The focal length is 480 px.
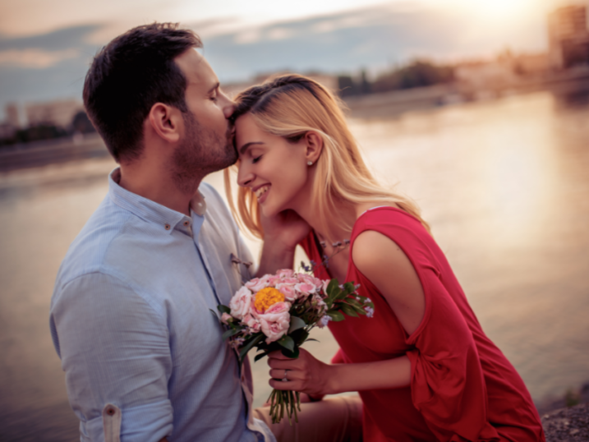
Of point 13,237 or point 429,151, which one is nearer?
point 13,237

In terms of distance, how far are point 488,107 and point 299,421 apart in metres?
57.5

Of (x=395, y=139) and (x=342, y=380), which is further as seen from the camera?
(x=395, y=139)

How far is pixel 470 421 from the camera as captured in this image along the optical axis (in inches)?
77.8

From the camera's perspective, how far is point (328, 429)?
2.54m

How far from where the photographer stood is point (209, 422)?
1995 millimetres

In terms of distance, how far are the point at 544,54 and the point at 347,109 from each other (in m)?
83.2

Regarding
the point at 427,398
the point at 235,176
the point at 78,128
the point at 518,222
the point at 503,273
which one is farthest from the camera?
the point at 78,128

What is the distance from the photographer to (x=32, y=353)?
22.2ft

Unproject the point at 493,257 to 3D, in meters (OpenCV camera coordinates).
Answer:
(3.50, 0.64, 8.36)

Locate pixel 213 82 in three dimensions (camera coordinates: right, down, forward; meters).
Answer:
(-0.38, -0.65, 2.22)

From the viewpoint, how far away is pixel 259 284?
77.7 inches

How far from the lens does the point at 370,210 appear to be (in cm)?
212

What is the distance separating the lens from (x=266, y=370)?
19.1 ft

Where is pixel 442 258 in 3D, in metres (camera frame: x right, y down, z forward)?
(0.66, 0.17, 2.12)

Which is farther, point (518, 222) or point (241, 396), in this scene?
point (518, 222)

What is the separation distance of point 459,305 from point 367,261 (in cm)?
51

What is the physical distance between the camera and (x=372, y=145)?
28011 millimetres

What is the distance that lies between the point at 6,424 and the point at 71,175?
95.1 ft

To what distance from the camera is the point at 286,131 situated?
2363mm

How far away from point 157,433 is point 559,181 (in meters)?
15.1

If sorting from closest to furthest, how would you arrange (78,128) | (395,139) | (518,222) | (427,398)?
(427,398) < (518,222) < (395,139) < (78,128)

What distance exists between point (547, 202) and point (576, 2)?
227 ft
